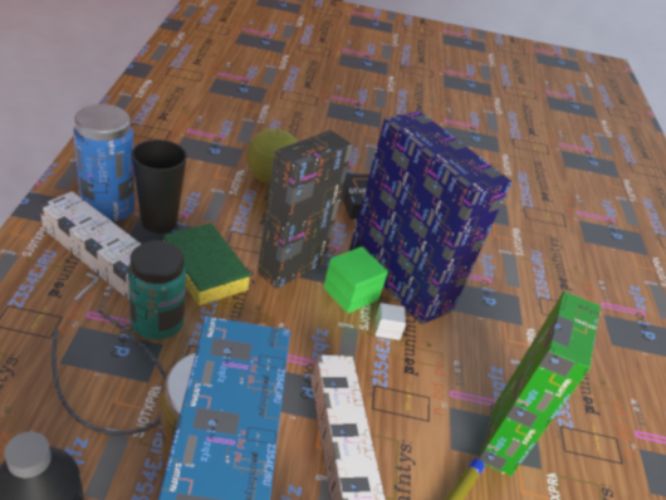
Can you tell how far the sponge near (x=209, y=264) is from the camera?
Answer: 0.807 m
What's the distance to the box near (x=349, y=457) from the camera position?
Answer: 0.619 m
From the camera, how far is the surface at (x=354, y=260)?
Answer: 0.829 m
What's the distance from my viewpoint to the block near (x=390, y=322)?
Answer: 0.790 m
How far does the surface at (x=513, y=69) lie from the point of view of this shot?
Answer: 1.496 m
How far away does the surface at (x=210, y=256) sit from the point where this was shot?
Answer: 0.817 m
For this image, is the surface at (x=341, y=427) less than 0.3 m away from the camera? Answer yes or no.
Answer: no
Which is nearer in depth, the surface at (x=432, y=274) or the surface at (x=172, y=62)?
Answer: the surface at (x=432, y=274)
